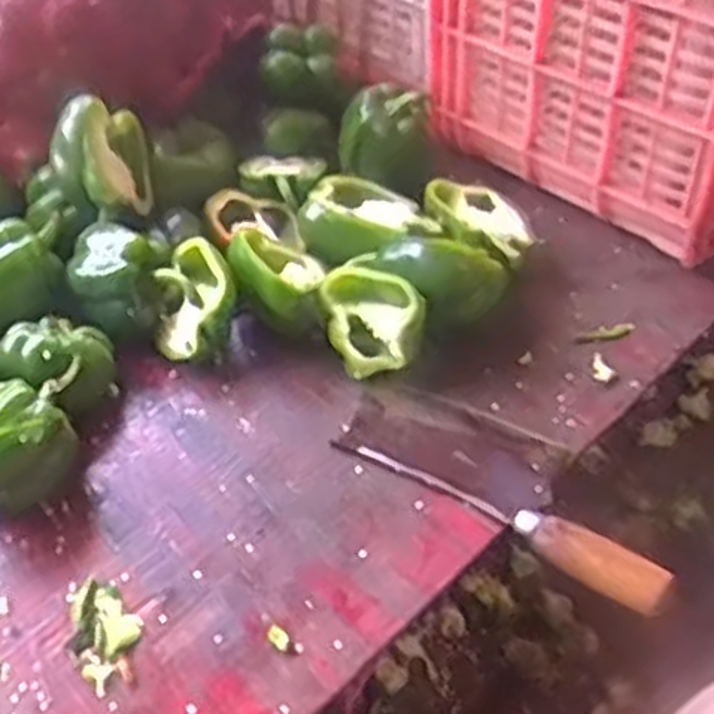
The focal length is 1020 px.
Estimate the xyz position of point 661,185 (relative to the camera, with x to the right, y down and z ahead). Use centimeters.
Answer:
(24.6, -13.8, 84.7)

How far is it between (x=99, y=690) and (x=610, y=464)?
721 millimetres

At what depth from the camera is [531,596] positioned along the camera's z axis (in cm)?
103.2

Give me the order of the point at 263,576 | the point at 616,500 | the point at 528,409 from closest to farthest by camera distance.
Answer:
the point at 263,576
the point at 528,409
the point at 616,500

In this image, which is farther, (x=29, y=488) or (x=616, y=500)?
(x=616, y=500)

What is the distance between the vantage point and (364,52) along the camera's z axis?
1054 millimetres

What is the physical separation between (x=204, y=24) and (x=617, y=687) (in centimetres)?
73.4

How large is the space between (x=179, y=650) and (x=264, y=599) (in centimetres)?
6.3

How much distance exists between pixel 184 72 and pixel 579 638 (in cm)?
66.1

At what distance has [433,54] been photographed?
95.1 centimetres

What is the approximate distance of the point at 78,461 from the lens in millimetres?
709

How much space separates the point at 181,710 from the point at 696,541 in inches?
27.38

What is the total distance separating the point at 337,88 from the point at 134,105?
0.617ft

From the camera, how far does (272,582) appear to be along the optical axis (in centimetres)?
65.5

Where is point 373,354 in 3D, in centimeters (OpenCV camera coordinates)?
(1.1, -0.1, 77.8)

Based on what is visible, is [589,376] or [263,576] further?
[589,376]

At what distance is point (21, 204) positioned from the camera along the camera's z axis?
87.8cm

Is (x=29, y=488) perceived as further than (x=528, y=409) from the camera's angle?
No

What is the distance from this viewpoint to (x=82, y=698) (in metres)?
0.593

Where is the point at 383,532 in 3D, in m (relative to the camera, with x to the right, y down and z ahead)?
(0.017, 0.119, 0.684)

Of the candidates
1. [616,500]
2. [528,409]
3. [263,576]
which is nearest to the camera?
[263,576]

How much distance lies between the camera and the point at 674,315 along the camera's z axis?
2.739ft

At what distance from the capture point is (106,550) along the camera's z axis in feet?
2.211
